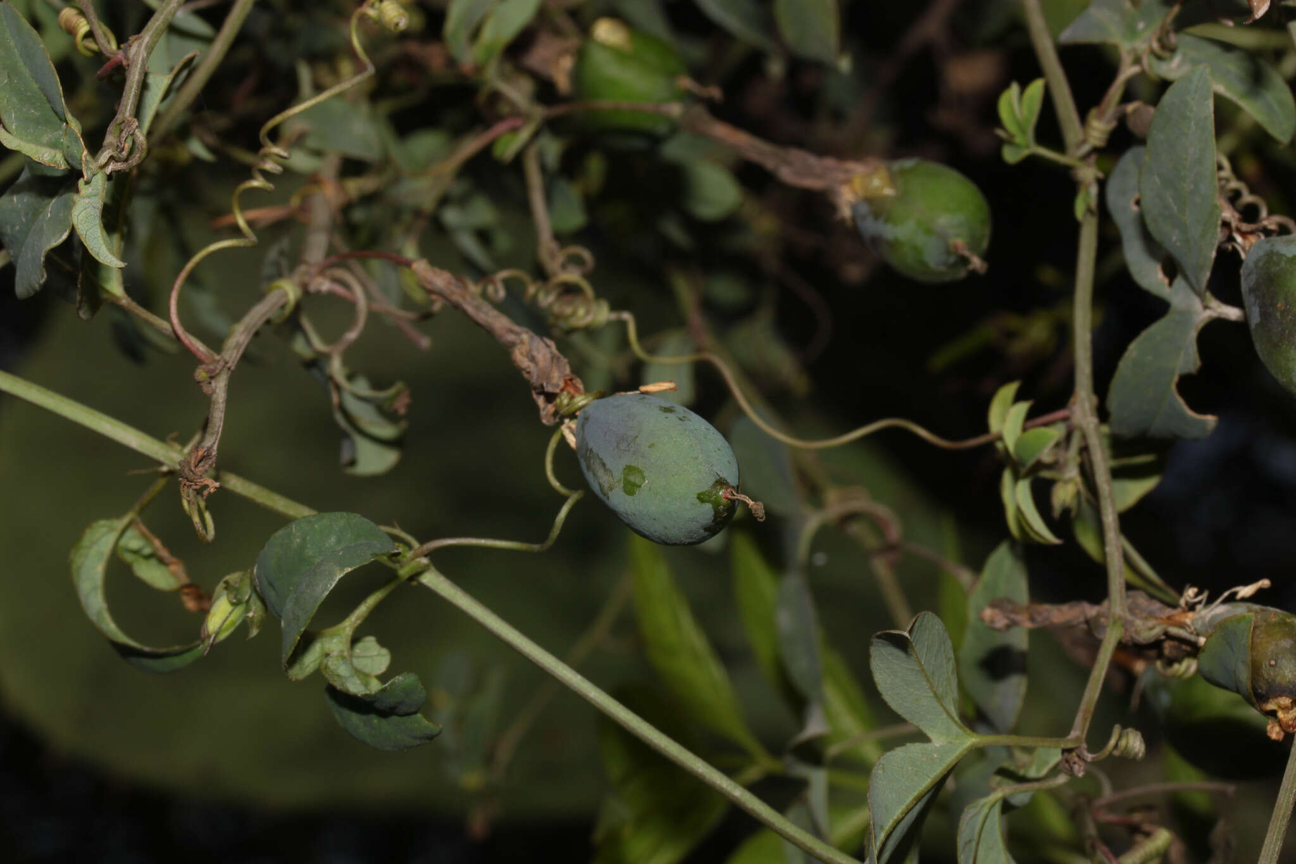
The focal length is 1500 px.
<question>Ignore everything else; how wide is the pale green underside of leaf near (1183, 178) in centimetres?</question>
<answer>1.5 centimetres</answer>
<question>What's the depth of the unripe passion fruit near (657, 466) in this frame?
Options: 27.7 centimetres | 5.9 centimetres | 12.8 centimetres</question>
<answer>27.7 centimetres</answer>
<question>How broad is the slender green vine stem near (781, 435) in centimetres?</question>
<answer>0.2 centimetres</answer>
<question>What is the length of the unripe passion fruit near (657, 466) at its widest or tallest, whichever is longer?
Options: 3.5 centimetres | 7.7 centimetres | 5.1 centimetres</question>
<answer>3.5 centimetres</answer>
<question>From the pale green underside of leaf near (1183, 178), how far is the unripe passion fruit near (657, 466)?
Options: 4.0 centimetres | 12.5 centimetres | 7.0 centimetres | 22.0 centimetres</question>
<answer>12.5 centimetres</answer>
